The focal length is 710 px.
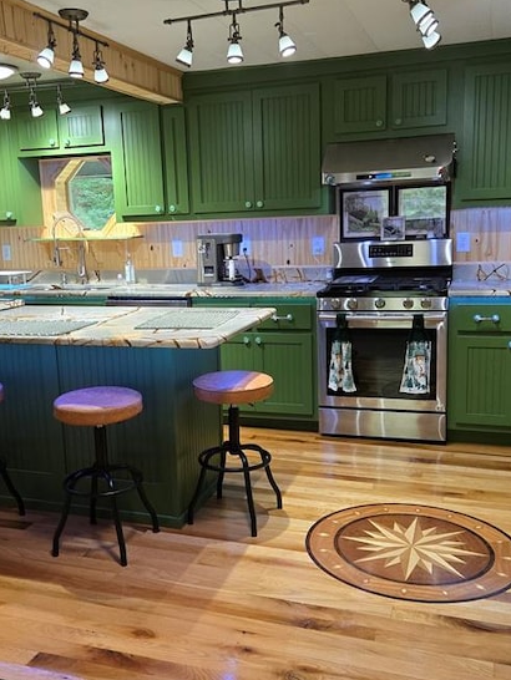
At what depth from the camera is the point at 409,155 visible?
463 centimetres

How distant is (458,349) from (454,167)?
3.95 feet

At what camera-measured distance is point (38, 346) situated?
3433mm

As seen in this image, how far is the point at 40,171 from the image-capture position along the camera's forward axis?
5.72 m

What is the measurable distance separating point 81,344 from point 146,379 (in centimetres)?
39

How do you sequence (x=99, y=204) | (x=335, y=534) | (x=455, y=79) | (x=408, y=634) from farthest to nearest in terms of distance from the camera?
1. (x=99, y=204)
2. (x=455, y=79)
3. (x=335, y=534)
4. (x=408, y=634)

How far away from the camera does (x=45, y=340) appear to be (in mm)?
3050

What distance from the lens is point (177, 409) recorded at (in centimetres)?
330

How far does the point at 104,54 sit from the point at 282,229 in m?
1.84

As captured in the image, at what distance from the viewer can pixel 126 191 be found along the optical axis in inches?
210

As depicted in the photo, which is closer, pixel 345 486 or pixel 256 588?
pixel 256 588

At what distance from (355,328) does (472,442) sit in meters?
1.03

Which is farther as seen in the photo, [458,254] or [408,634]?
[458,254]

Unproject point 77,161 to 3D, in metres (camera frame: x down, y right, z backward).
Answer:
(-1.44, -1.43, -5.64)

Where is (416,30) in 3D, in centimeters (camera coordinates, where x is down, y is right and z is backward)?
(-178, 92, -414)

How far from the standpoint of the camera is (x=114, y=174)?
17.5ft

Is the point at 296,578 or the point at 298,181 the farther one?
the point at 298,181

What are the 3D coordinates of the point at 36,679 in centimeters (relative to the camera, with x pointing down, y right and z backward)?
(109, -70, -225)

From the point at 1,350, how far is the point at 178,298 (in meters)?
1.59

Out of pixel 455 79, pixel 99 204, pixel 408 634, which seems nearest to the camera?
pixel 408 634

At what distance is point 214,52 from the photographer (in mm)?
4477

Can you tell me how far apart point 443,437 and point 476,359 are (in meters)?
0.53

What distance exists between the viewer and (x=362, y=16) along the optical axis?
3.81 metres
